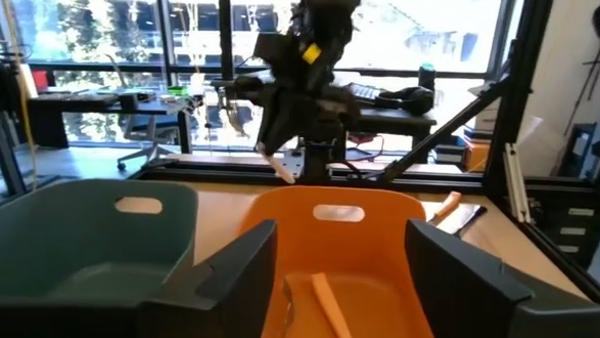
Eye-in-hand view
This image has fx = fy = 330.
Distance from point <460, 260> to point <14, 210>? Give it in cm. Round it. Roughly 42 cm
Who is nearer to the camera, point <583, 89> or point <14, 210>? Point <14, 210>
Point <12, 280> — depth? Give it in cm. Round it. Roughly 34 cm
